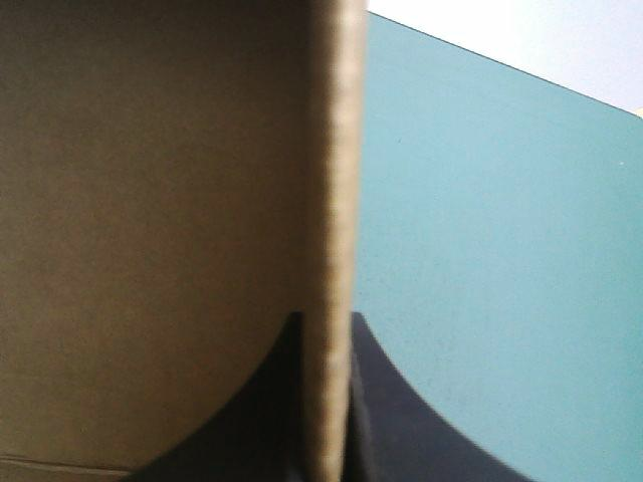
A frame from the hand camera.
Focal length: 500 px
Range to the point at <593, 270>?
Options: 173.2 centimetres | 48.9 centimetres | 92.0 centimetres
48.9 centimetres
Which has more distance from the camera: the point at <609, 160> or the point at <456, 356>?
Options: the point at <456, 356> | the point at <609, 160>
the point at <609, 160>
Depth of the point at <588, 326> from the viewer?
Options: 463.5 centimetres | 100.1 centimetres | 215.4 centimetres | 46.5 centimetres
46.5 centimetres
